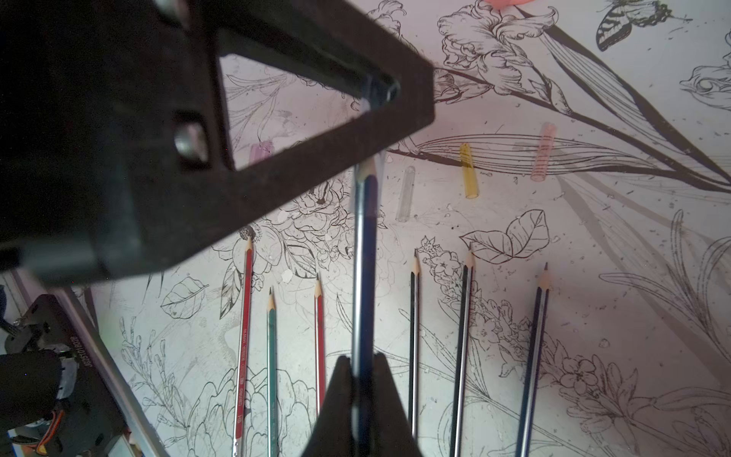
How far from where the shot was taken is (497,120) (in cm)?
23.4

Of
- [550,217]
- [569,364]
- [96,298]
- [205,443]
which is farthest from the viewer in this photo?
[96,298]

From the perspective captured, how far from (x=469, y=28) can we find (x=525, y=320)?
267mm

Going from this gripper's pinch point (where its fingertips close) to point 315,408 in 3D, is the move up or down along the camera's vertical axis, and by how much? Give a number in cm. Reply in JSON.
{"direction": "down", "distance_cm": 9.0}

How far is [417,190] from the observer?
237 millimetres

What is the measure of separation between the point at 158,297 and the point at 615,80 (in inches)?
18.79

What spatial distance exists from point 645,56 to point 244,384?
17.11 inches

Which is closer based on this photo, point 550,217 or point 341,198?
point 550,217

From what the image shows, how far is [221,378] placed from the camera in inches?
9.33

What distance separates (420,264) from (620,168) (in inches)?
6.66

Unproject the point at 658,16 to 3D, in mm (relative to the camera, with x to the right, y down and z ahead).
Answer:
(261, -168, 223)

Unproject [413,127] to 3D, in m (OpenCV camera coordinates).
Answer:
(0.015, -0.025, 0.072)

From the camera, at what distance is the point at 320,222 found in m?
0.252

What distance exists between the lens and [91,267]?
38 mm

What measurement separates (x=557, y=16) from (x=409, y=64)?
11.39 inches

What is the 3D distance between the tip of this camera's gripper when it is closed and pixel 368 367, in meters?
0.013

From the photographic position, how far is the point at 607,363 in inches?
6.81

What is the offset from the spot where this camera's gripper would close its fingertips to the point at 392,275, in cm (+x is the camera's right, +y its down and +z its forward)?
(2.8, -1.0, 12.7)

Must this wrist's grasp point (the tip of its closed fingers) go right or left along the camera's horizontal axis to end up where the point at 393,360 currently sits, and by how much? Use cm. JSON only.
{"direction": "right", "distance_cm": 2.7}

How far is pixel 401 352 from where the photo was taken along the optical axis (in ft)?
0.674

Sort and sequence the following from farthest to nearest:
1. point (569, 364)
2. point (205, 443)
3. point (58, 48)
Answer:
point (205, 443), point (569, 364), point (58, 48)

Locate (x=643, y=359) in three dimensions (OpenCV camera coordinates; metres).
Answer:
(0.187, 0.083, 0.169)

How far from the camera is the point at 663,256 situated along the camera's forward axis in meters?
0.180

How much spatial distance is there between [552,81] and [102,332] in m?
0.517

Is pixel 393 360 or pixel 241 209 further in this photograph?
pixel 393 360

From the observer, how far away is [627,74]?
0.217m
